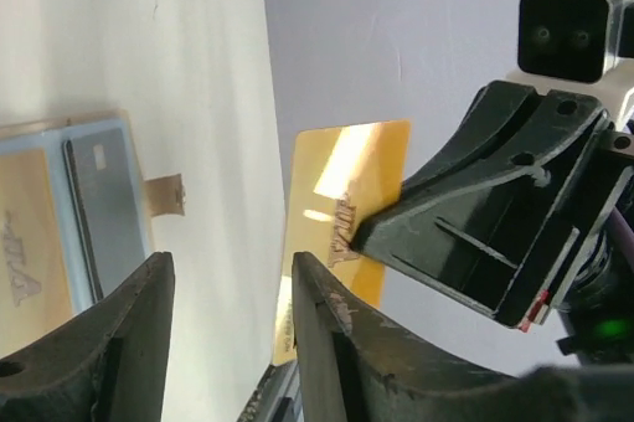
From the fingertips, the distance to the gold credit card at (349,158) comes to 5.4 centimeters.
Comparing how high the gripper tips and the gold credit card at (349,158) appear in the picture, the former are lower.
